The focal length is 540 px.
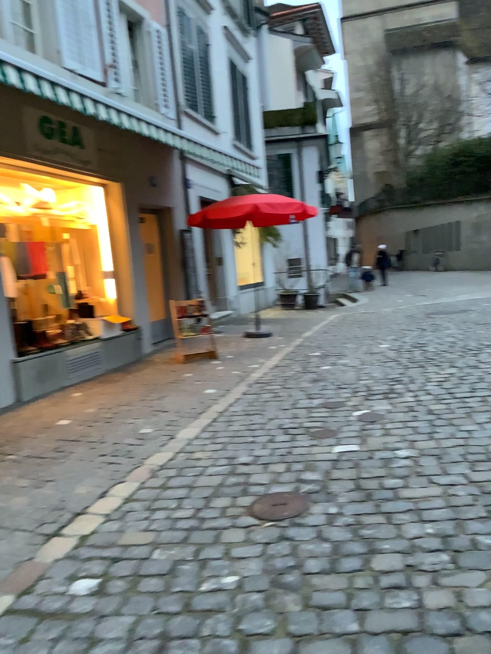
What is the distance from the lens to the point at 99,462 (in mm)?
3592

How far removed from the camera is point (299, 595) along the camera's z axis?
2021mm

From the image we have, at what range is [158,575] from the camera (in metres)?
2.28

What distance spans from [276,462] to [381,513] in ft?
3.00

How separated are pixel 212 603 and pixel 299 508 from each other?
778 mm

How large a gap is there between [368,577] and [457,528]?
1.71 ft

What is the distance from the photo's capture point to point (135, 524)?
108 inches

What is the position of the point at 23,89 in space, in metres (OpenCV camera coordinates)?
(-1.46, -1.52, 3.59)

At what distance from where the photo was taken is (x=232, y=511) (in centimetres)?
277

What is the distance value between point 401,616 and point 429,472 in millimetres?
1189

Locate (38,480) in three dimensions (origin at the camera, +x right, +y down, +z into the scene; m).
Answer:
(-1.27, 0.99, 3.36)

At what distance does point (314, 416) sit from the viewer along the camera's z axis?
4160mm

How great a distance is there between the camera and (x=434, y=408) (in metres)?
3.97

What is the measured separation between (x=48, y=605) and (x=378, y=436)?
2.19m

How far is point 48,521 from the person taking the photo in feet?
9.34

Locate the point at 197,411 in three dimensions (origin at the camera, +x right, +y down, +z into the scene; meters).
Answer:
(-0.40, 0.76, 4.54)

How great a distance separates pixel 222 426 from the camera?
4.12 meters
